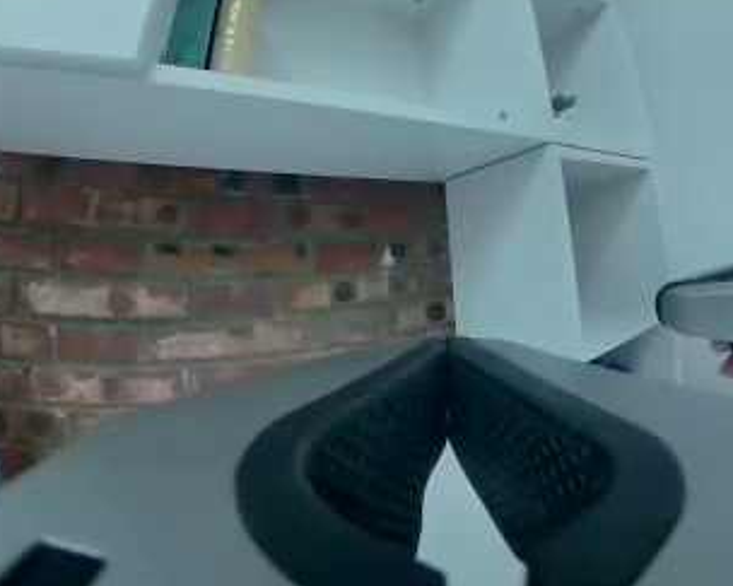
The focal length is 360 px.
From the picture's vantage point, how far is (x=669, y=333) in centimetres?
51.7

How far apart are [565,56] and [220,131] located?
2.265 ft

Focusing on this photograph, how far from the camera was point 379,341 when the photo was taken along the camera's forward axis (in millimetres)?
666

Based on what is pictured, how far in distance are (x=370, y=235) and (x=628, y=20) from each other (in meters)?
0.842

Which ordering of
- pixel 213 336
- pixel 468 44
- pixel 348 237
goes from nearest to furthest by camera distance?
pixel 468 44 → pixel 213 336 → pixel 348 237

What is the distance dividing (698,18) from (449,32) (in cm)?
61.3

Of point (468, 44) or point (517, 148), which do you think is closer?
point (517, 148)

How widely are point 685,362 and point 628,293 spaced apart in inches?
6.34

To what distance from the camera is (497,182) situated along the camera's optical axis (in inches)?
18.49

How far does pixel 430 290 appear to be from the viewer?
70.2cm

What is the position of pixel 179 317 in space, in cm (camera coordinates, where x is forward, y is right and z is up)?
(54.4, -27.0, -4.5)

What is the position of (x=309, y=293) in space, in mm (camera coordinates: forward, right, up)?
(615, -91, -1)

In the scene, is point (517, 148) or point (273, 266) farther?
point (273, 266)

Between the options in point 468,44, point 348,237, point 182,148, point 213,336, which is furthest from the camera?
point 348,237

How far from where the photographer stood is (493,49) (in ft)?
1.339

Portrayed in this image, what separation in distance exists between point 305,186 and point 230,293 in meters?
0.203

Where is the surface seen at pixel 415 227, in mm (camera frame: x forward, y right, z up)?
(681, 91, 119)

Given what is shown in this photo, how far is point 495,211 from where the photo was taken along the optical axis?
0.483 metres

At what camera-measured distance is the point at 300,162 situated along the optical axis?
0.457 m

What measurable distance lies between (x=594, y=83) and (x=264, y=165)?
0.627 meters

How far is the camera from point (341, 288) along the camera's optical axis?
0.635 m

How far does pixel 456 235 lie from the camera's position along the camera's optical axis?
577 millimetres

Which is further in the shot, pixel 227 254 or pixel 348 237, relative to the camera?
pixel 348 237
